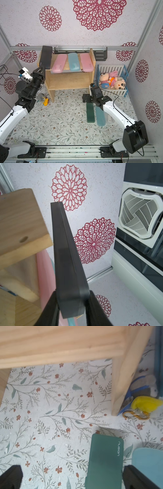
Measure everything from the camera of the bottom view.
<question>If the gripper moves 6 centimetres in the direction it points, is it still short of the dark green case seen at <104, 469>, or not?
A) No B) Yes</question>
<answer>B) Yes</answer>
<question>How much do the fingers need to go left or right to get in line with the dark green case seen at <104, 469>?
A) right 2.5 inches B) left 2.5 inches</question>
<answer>A) right 2.5 inches</answer>
